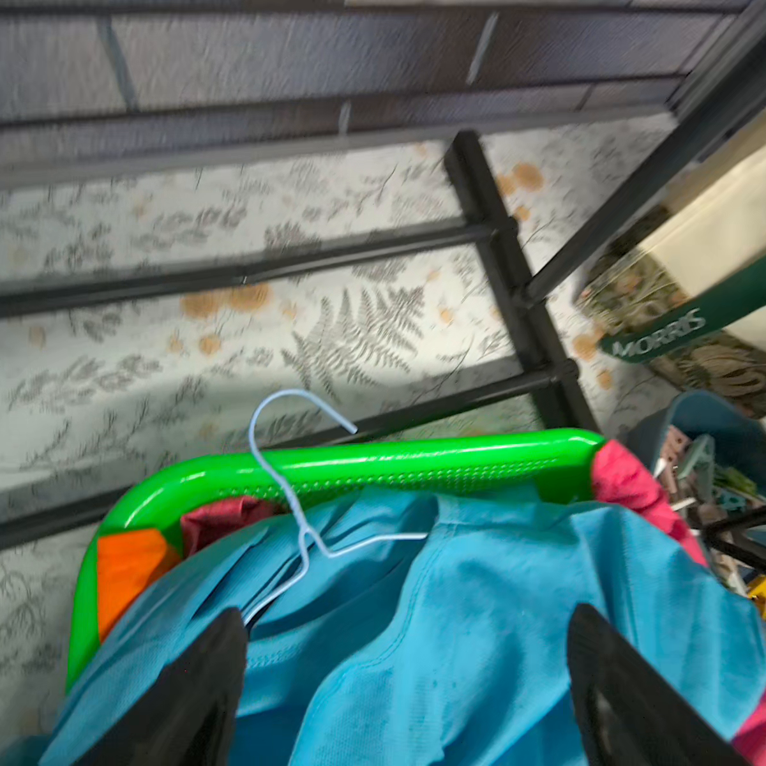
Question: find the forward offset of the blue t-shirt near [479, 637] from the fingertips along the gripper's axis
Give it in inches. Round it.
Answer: 4 inches

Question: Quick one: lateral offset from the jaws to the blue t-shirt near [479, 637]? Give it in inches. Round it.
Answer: Right: 2 inches

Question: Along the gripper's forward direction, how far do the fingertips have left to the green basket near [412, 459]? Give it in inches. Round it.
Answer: 7 inches

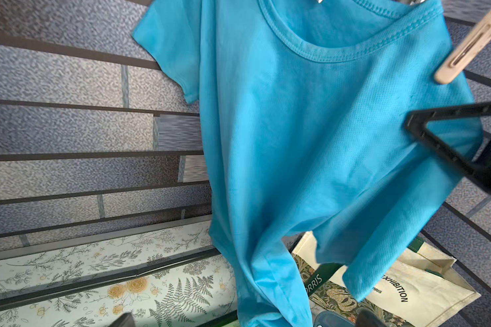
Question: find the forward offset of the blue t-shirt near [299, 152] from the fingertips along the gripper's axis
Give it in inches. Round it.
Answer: 9 inches

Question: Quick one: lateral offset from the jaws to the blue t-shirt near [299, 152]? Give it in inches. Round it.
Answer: Right: 3 inches

